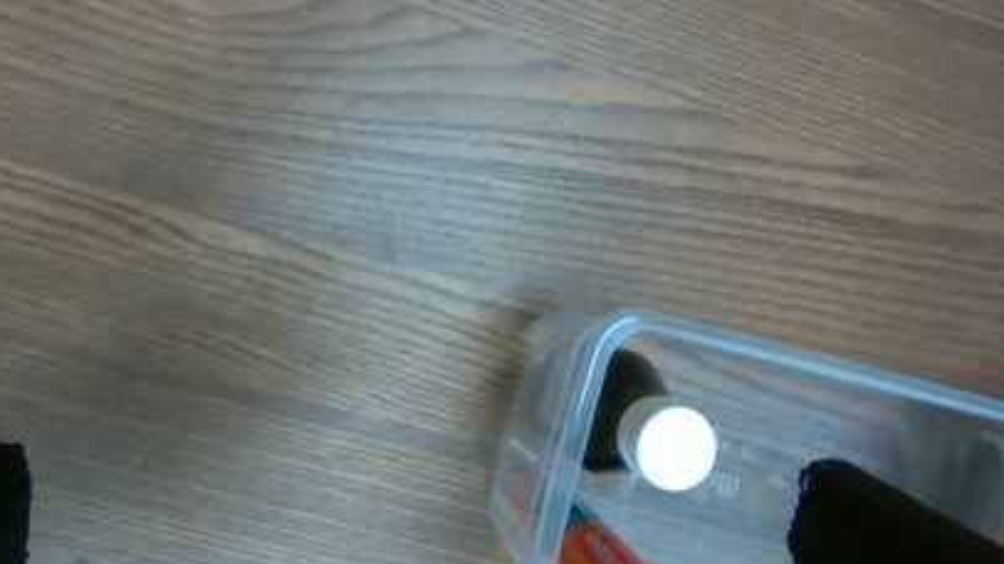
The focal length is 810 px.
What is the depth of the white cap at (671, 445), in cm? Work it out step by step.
Actual span: about 3.5 cm
Endpoints: (627, 412), (708, 473)
Span in pixels = sqrt((708 - 627)^2 + (473 - 412)^2) = 101 px
Depth = focal length * actual span / span in pixels = 810 * 3.5 / 101 = 28.1 cm
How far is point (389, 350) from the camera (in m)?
0.38
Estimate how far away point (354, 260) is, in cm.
37.8
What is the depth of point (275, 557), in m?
0.37
